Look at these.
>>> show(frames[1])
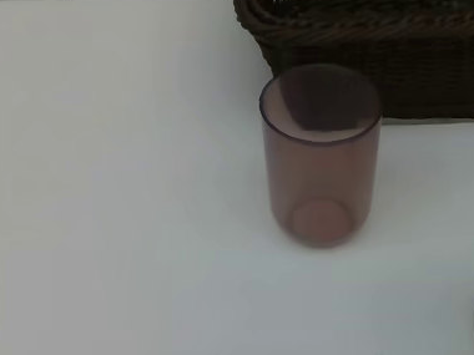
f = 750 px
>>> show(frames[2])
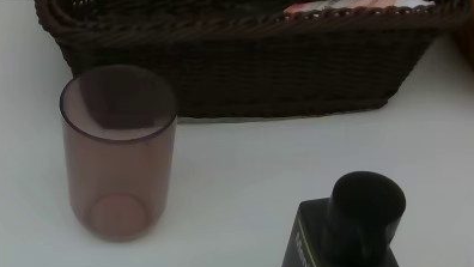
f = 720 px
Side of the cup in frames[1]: right.
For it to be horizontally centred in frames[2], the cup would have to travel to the right.
